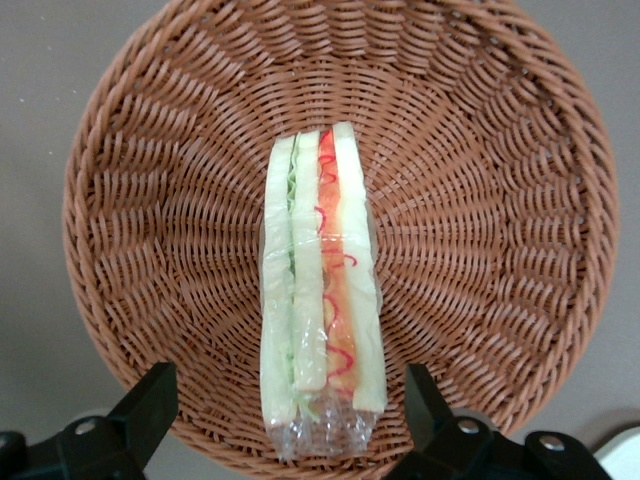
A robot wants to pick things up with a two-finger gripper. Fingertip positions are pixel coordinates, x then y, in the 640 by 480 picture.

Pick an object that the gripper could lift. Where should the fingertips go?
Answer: [[239, 290], [401, 264]]

